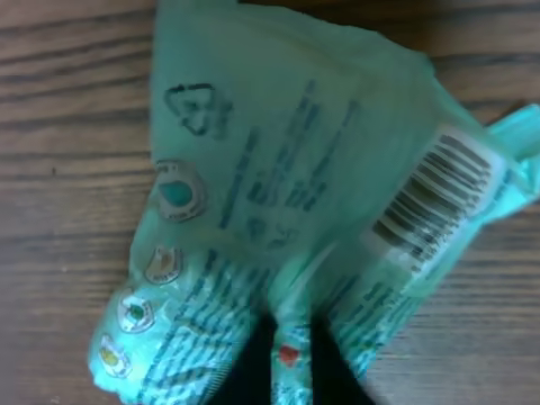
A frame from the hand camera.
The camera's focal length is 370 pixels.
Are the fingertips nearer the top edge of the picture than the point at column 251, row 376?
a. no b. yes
b
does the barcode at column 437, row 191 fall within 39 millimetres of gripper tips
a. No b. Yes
a
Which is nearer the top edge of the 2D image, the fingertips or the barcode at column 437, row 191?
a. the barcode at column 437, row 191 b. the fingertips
a
